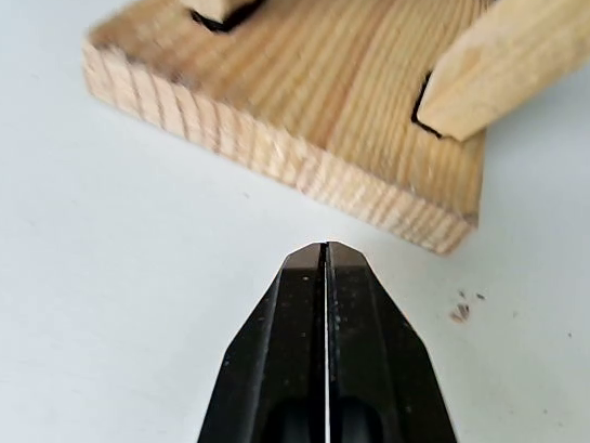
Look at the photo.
Quick one: depth of point (x=356, y=93)?
Roughly 128 millimeters.

Where along the depth axis is point (x=401, y=126), counting from the camera?
Roughly 126 millimeters.

So how far away from us is point (x=298, y=258) in this picture?
Roughly 90 millimeters.

